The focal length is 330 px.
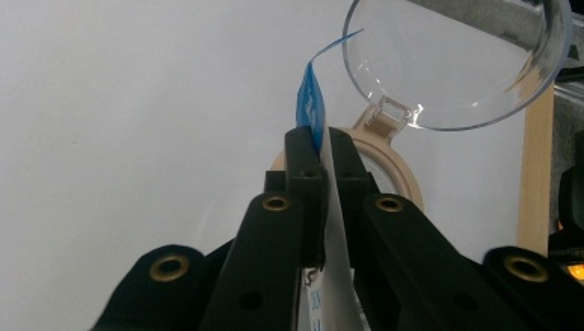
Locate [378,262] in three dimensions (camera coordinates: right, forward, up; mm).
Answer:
(18, 70, -21)

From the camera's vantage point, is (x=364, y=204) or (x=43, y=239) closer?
(x=364, y=204)

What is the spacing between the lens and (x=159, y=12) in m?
0.289

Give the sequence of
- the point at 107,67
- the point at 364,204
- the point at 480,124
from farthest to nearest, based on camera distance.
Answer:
the point at 107,67 > the point at 480,124 > the point at 364,204

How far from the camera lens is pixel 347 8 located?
0.327 meters

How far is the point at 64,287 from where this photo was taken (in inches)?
8.16

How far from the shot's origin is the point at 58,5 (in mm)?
276

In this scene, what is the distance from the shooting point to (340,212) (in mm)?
83

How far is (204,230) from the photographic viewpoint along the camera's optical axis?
0.763 feet

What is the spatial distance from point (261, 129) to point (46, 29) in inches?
7.73

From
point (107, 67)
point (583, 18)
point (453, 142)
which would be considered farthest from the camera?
point (583, 18)

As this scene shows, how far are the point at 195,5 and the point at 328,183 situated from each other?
10.80 inches

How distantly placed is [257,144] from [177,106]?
0.071 meters

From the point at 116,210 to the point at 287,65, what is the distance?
0.590ft

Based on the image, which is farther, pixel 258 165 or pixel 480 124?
pixel 258 165

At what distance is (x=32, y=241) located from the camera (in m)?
0.213

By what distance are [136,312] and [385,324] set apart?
48 millimetres

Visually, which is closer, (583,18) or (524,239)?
(524,239)

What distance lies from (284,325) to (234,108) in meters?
0.236

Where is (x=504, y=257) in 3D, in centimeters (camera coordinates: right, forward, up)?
(4.1, 6.3, -1.8)

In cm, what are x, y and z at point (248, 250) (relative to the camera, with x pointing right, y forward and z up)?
(-0.8, 6.4, -1.6)

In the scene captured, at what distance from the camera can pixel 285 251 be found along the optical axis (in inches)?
2.48

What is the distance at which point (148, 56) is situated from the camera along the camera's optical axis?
272 mm
